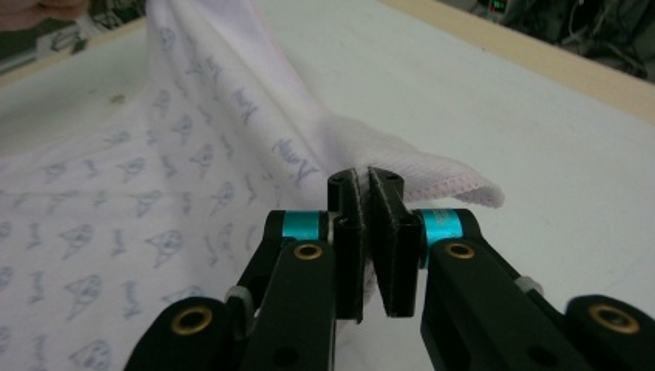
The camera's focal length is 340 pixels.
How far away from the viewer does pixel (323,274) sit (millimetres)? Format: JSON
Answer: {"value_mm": 63}
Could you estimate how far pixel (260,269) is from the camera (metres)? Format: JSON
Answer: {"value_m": 0.074}
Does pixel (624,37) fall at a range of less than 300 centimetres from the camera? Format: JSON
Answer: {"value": true}
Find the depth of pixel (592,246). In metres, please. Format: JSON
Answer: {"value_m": 0.197}
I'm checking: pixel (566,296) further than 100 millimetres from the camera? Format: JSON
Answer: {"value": true}
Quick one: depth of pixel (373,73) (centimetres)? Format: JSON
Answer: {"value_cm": 33.3}
